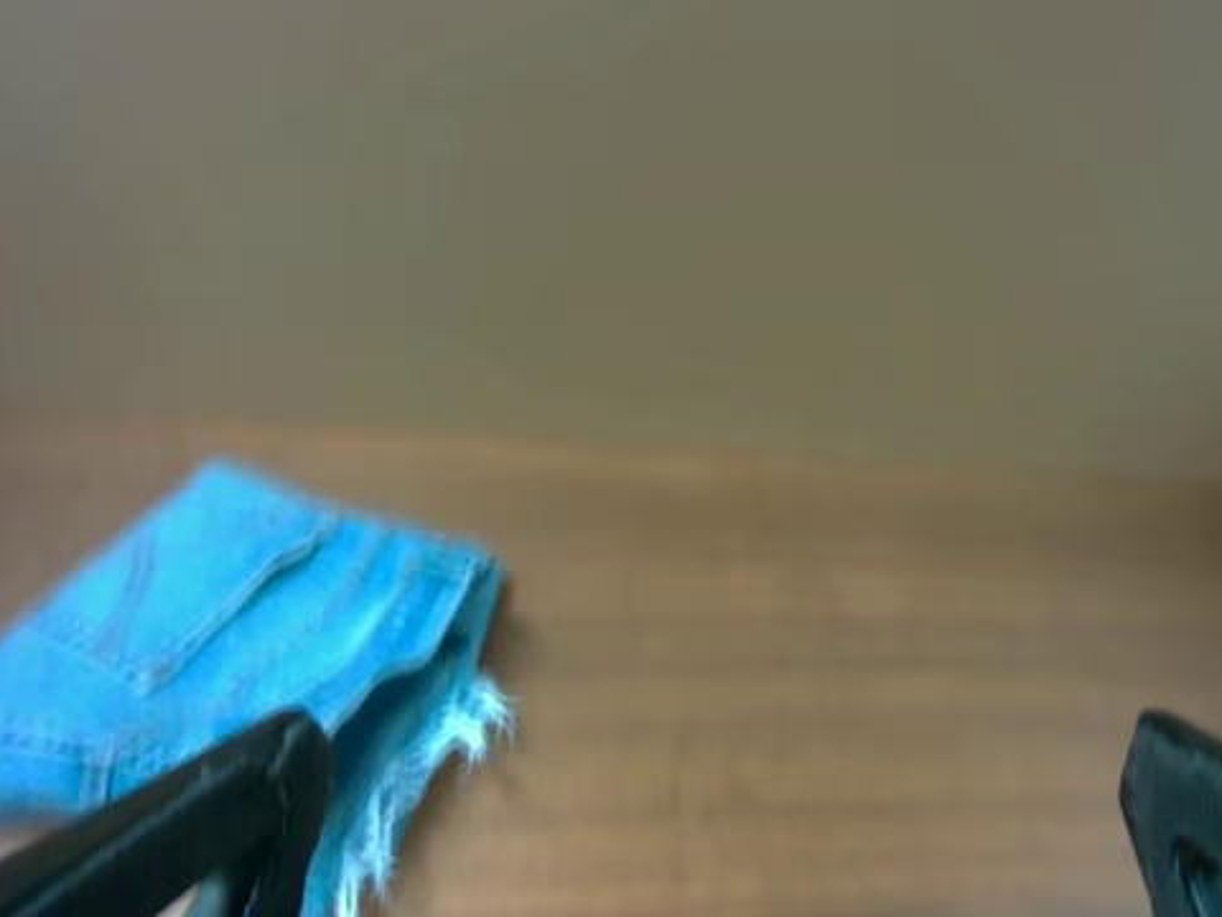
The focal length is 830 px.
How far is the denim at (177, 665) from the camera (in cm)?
41.4
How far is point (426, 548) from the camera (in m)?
0.48
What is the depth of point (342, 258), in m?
0.57
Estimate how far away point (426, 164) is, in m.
0.54
